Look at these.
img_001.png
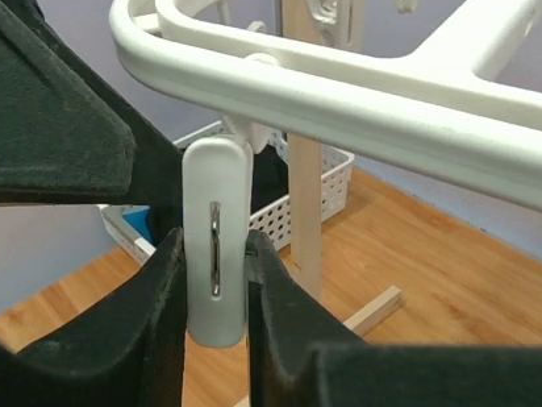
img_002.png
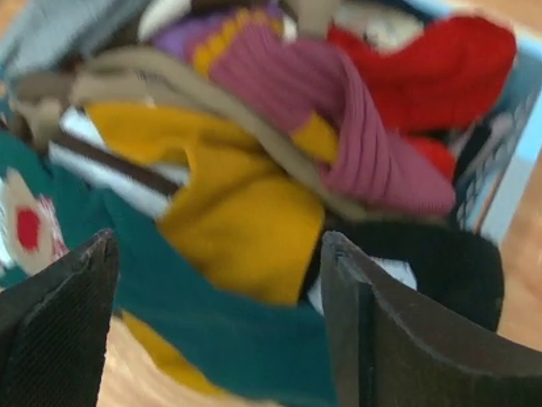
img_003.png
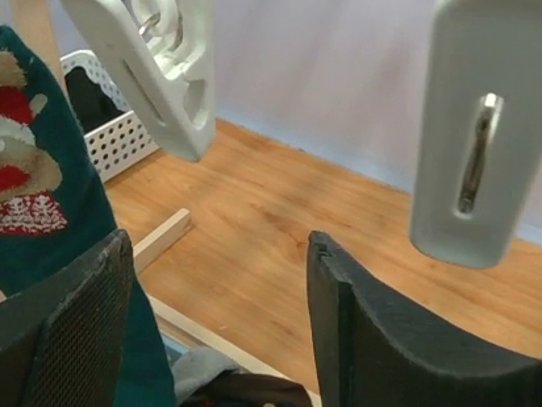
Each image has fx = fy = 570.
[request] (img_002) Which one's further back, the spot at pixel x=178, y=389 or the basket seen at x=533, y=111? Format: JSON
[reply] {"value": "spot at pixel x=178, y=389"}
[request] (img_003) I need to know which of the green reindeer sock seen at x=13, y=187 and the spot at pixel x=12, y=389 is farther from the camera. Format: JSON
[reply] {"value": "green reindeer sock seen at x=13, y=187"}
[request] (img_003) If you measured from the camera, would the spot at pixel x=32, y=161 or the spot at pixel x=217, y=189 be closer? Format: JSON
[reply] {"value": "spot at pixel x=32, y=161"}
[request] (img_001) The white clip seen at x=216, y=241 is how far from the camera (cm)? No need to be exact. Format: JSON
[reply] {"value_cm": 13}
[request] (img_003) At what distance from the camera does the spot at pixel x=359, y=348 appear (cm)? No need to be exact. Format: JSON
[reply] {"value_cm": 8}
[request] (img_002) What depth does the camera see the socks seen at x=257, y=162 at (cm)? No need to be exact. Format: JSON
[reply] {"value_cm": 27}
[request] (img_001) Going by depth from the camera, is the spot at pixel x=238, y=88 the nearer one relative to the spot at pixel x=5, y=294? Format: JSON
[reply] {"value": true}
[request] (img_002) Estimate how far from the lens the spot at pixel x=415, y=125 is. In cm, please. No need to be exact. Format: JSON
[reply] {"value_cm": 31}
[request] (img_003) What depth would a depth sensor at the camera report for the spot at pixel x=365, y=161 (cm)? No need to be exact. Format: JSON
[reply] {"value_cm": 75}
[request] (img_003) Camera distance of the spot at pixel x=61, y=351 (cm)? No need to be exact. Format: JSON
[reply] {"value_cm": 9}
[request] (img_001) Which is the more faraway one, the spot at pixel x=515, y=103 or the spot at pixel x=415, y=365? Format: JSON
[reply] {"value": "spot at pixel x=515, y=103"}
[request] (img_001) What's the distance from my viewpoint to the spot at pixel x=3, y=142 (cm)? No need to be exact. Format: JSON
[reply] {"value_cm": 10}
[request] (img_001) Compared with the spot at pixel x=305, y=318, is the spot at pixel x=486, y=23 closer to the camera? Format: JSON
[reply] {"value": false}
